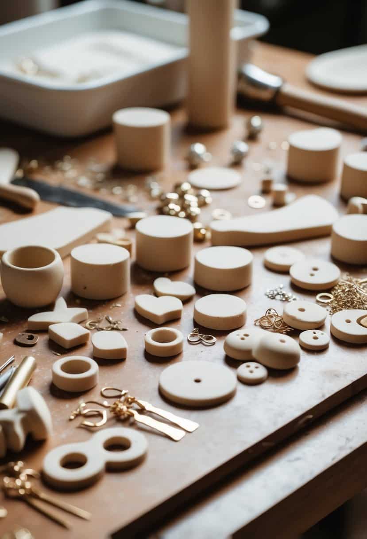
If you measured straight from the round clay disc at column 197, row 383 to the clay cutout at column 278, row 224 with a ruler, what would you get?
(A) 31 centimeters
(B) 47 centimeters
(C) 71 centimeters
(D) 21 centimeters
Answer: D
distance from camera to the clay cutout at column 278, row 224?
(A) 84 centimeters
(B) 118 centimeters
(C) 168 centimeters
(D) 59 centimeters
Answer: A
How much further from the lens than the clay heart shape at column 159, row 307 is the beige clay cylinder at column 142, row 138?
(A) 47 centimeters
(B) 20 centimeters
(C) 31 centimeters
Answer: B
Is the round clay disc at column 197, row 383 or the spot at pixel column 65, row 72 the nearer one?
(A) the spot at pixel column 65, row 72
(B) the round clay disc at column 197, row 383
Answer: B
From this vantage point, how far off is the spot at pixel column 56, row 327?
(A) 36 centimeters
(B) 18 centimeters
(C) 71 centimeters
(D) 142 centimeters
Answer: C
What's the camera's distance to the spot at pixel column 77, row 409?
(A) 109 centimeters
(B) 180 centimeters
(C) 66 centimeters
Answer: C
